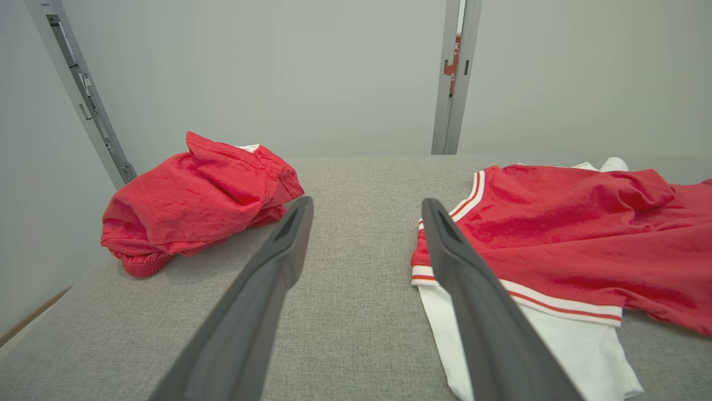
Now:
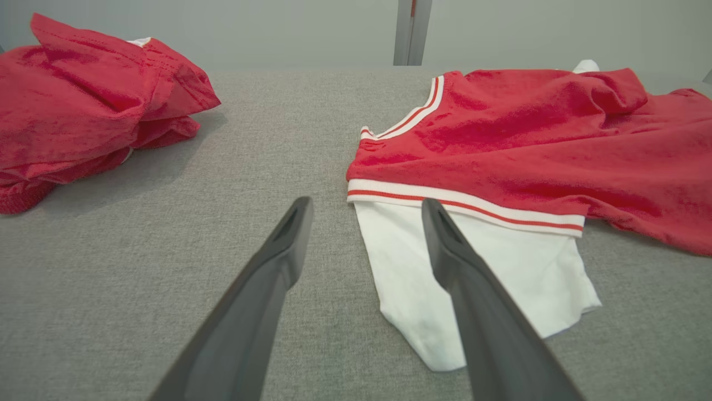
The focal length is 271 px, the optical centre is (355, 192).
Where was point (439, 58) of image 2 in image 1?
[474, 141]
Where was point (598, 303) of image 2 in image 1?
[640, 389]
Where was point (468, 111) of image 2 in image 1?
[509, 203]
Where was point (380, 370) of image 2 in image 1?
out of view
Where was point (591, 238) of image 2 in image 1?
[630, 327]
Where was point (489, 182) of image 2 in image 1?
[534, 273]
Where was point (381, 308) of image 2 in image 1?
[448, 382]
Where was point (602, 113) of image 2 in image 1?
[631, 211]
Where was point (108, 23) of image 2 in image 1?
[199, 113]
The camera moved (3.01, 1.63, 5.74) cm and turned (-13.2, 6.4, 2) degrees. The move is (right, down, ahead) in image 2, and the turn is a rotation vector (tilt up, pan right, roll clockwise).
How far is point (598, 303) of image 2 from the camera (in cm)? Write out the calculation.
In image 1: (640, 389)
Lens distortion: too large to triangulate
Depth ~ 15.2 cm
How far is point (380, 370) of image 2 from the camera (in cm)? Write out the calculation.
In image 1: out of view, so can't triangulate
Depth ~ 13.9 cm
